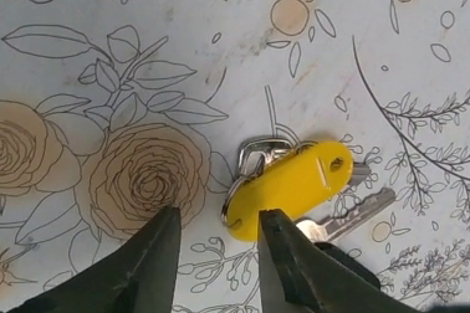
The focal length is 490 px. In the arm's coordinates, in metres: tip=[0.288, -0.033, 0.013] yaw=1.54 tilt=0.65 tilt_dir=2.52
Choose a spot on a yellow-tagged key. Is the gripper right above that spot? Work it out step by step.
Yellow-tagged key: at (289, 188)
Spot straight below the gripper: (208, 211)
Gap right in the picture: about 0.025 m
Gap up in the picture: about 0.007 m
Picture right, in the arm's axes = (cos(yaw), sin(yaw)) = (cos(1.54), sin(1.54)) = (0.031, 1.000)
Picture up, in the arm's axes = (-sin(yaw), cos(yaw)) = (-1.000, 0.031)
Move = gap right * picture right + gap up * picture up = 0.025 * (0.031, 1.000) + 0.007 * (-1.000, 0.031) = (-0.006, 0.025) m
New position = tip + move = (0.288, -0.033) + (-0.006, 0.025) = (0.282, -0.008) m
Length of the move = sqrt((-0.006)^2 + 0.025^2) = 0.026 m
Lined up (within 0.02 m)? 0.026 >= 0.02, so no
